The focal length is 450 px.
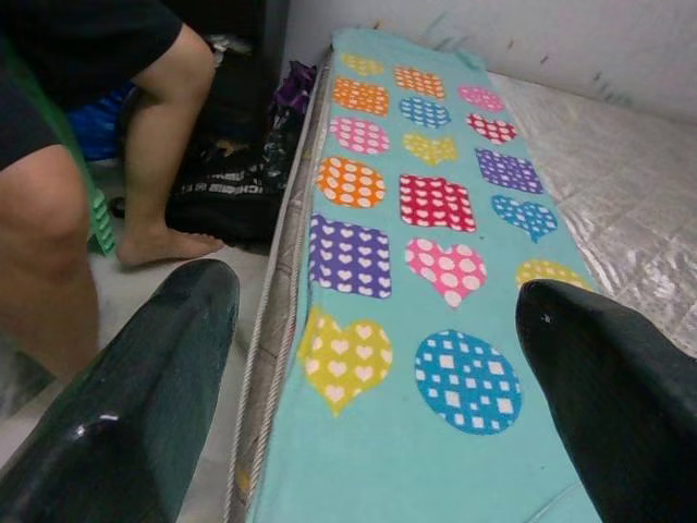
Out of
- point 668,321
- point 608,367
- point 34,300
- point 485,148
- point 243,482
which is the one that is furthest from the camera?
point 485,148

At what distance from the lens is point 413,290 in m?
0.592

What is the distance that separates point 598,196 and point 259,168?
763mm

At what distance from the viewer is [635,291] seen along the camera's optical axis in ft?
2.332

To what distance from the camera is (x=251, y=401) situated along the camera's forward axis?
0.478m

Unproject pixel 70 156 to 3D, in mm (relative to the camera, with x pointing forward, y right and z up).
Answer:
(497, -317, 117)

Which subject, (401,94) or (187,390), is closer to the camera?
(187,390)

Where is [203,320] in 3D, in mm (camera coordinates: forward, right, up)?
(76, -25, -11)

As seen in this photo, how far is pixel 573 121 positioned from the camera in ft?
3.952

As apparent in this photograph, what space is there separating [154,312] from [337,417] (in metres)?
0.396

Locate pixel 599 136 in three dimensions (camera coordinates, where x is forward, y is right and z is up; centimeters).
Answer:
(117.1, 66.5, 32.8)

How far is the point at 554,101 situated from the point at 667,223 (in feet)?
1.797

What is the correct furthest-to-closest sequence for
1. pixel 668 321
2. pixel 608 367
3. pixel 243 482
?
pixel 668 321, pixel 243 482, pixel 608 367

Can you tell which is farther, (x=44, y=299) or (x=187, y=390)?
(x=44, y=299)

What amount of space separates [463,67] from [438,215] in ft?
2.460

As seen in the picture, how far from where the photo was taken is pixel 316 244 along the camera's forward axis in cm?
60.5

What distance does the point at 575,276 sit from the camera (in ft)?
2.288

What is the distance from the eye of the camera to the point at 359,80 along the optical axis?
1027 millimetres

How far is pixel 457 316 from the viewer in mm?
578

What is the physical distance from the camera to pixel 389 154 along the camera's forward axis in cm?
83.1

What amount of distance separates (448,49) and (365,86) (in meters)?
0.482

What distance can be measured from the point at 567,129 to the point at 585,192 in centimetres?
32.2

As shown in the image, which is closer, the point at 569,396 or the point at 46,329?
the point at 569,396
